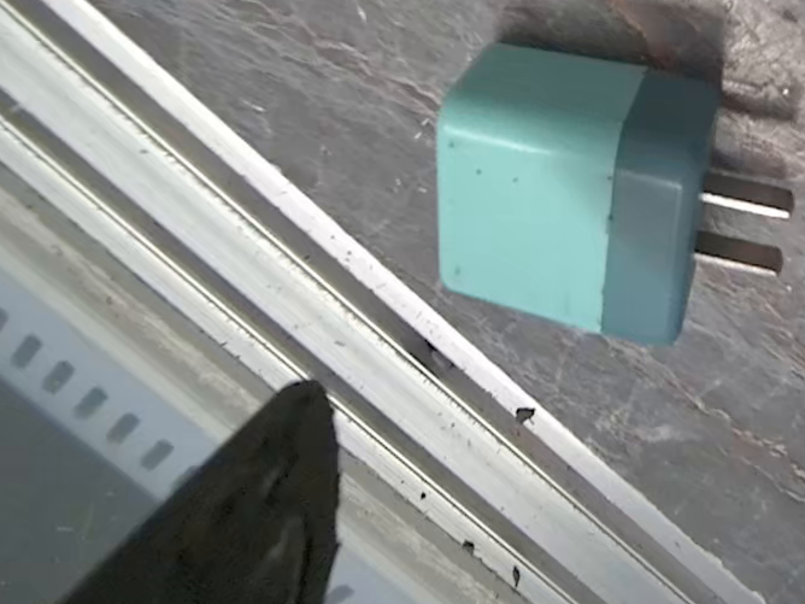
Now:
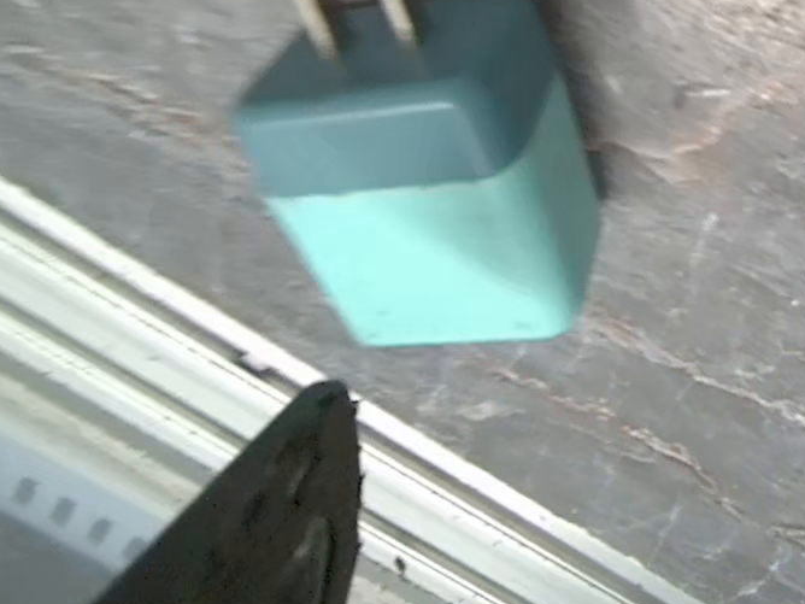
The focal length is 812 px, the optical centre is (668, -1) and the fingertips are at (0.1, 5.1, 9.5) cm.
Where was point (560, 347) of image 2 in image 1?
[756, 383]
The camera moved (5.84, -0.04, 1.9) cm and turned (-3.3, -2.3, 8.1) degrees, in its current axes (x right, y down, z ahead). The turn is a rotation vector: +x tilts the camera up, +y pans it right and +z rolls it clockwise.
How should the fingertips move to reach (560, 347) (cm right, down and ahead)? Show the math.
Match in image 1: (756, 383)
Lens distortion: small
Corrected for the turn = (756, 383) rotated by (3.3, 2.3, -8.1) degrees = (836, 312)
Parallax in x = 836 - 560 = 276 px
Pixels from centre = 836 - 668 = 168 px
Depth = (focal length · move right - pixels from centre · move ahead) / parallax = (812 · 5.84 - 168 · 1.9) / 276 = (4742.08 - 319.2) / 276 = 4422.88 / 276 = 16.0 cm
Right of the camera ≈ -2.1 cm
Down from the camera ≈ 6.4 cm
Offset = (right, down, depth) - fingertips = (-2.1, 6.4, 16.0) - (0.1, 5.1, 9.5) = (-2.2, 1.3, 6.5) cm
Would closing now pinch that exact spot? no
